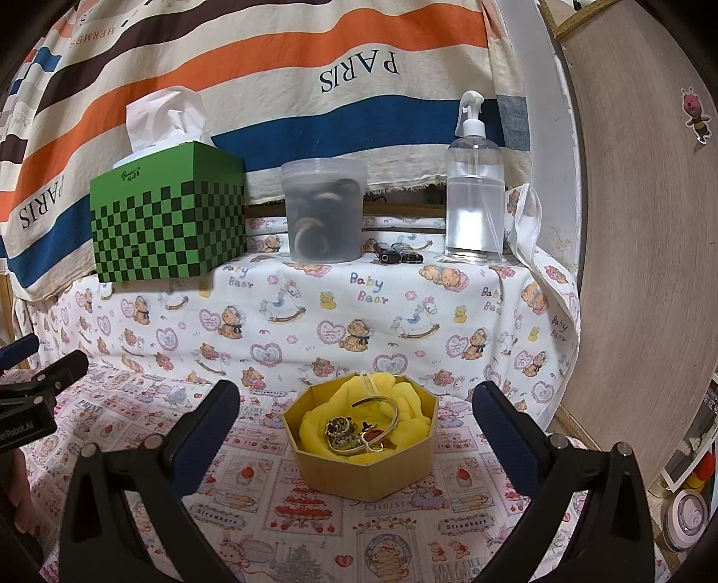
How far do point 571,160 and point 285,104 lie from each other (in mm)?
368

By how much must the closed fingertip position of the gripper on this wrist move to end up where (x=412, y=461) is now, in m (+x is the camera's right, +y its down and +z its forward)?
(0.036, 0.071, 0.032)

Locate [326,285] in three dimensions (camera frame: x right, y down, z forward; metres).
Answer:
(-0.029, -0.015, 0.254)

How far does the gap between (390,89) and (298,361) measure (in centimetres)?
32.5

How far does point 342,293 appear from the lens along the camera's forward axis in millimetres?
255

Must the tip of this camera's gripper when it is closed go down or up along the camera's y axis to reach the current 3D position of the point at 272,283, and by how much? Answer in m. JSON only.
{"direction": "up", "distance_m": 0.055}

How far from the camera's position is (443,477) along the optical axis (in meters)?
0.177

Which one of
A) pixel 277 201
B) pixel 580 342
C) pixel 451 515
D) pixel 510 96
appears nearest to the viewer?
pixel 451 515

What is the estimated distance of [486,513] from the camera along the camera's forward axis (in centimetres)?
13.9

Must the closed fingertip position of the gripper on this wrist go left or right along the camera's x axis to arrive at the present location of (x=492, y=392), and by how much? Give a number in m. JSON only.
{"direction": "right", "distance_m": 0.050}

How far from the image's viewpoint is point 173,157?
0.625 feet

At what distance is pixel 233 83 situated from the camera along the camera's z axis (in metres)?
0.248

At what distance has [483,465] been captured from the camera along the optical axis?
0.189 metres

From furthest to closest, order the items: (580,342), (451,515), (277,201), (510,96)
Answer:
1. (277,201)
2. (580,342)
3. (510,96)
4. (451,515)

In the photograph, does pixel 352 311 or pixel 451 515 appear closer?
pixel 451 515

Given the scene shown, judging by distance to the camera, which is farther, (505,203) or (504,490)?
(505,203)

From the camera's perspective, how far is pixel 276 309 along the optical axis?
0.872ft

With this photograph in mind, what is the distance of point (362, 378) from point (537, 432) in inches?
7.76

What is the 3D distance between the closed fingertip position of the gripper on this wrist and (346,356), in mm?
154

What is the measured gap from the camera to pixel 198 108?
234mm

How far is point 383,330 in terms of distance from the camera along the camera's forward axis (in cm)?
26.8

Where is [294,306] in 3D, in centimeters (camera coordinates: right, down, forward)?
(-6.2, 0.5, 26.6)

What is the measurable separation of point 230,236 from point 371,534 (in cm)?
32.7

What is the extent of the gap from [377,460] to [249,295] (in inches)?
7.63

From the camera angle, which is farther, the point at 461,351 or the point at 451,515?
the point at 461,351

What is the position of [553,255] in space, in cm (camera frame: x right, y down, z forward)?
(25.9, -6.2, 29.2)

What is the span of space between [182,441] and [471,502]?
196mm
